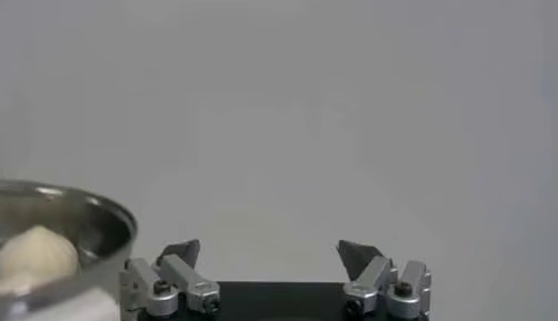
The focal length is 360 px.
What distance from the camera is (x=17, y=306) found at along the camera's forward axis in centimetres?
20.8

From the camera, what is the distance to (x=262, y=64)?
537mm

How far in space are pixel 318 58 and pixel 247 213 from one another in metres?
0.246

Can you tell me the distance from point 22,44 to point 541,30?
940mm

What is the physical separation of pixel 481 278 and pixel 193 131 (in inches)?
17.38

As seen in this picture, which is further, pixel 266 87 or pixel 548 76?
pixel 266 87

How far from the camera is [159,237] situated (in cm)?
61.8

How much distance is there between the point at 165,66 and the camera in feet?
2.008

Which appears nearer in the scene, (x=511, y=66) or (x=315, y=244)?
(x=511, y=66)

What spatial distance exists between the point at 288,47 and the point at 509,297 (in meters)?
0.408

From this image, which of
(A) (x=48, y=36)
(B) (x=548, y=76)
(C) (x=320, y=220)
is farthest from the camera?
(A) (x=48, y=36)

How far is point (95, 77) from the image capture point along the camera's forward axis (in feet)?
2.234

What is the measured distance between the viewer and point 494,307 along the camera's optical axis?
425mm

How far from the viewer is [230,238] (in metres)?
0.559

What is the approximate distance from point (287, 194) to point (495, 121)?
0.266 metres

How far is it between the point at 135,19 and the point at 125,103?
0.502ft

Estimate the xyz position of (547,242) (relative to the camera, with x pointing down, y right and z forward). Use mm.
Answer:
(87, 282, 401)

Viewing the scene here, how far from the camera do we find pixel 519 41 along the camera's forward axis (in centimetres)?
41.0

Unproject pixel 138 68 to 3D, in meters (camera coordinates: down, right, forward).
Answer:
(-0.166, -0.254, 0.637)

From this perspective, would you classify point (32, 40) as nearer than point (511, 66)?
No

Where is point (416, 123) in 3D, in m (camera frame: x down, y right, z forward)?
(-0.044, 0.163, 0.447)

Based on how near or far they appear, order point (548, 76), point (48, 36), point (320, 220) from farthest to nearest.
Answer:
point (48, 36), point (320, 220), point (548, 76)

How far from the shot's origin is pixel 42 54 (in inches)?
29.43
